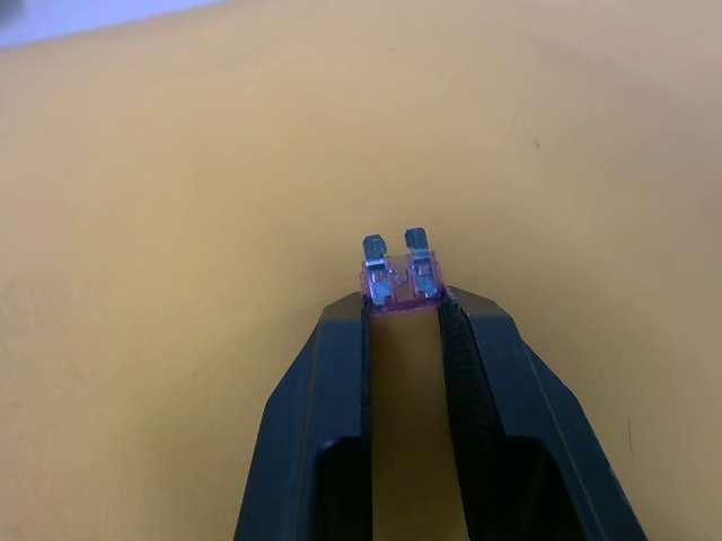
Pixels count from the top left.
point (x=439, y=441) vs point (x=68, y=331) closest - Point (x=439, y=441).
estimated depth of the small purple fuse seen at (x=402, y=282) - 97 millimetres.
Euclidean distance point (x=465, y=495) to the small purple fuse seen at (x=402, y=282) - 43 millimetres.
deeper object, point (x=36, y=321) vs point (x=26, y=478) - Point (x=36, y=321).
